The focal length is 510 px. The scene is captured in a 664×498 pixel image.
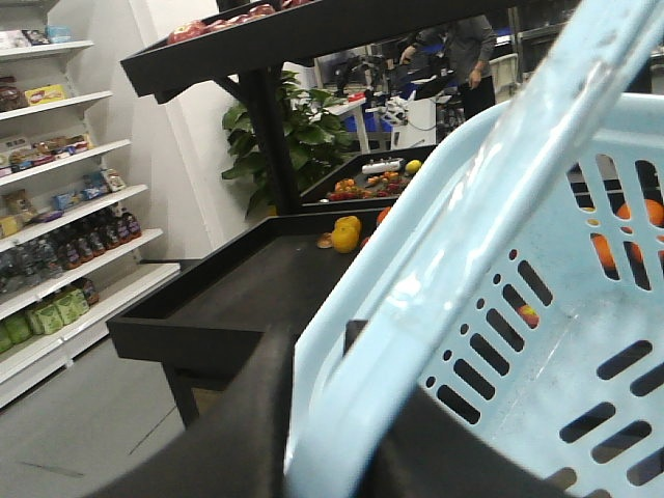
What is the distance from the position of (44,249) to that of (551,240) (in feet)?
9.658

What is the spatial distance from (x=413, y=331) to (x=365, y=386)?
1.3 centimetres

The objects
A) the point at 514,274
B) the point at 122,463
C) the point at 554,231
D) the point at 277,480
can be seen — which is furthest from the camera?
the point at 122,463

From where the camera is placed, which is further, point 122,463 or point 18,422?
point 18,422

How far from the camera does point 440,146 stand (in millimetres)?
273

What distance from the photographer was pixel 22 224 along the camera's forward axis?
2773mm

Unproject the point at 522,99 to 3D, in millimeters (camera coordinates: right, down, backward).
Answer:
(44, -28, -114)

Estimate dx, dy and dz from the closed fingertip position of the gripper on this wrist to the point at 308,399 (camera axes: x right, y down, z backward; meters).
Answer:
(-0.006, 0.049, -0.116)

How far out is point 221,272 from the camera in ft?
4.963

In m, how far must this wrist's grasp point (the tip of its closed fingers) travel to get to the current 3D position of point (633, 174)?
0.184

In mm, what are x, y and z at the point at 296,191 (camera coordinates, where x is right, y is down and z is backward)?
(-88, -124, -1771)

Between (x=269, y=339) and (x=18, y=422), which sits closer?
(x=269, y=339)

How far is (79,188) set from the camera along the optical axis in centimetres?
320.8

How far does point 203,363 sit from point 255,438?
1110 millimetres

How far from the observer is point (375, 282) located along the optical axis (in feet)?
0.832

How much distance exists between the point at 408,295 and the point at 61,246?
312.8 cm

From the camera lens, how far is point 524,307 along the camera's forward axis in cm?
34.3

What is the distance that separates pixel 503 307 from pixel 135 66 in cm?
121.4

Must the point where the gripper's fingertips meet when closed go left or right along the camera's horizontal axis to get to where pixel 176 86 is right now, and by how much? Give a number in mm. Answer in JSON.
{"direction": "left", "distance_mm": 358}

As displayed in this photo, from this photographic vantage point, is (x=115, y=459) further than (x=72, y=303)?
No

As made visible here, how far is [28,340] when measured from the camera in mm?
2735

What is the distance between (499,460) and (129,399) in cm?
248.9

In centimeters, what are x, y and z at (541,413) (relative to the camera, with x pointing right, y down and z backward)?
(13.0, 11.0, -30.7)

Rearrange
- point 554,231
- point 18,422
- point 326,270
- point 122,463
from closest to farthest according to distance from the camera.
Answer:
point 554,231
point 326,270
point 122,463
point 18,422

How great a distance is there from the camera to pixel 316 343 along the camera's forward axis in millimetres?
240

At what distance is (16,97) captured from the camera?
2.770 m

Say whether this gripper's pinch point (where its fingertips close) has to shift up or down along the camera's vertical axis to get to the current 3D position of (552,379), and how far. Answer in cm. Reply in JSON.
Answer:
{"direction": "down", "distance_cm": 6.2}
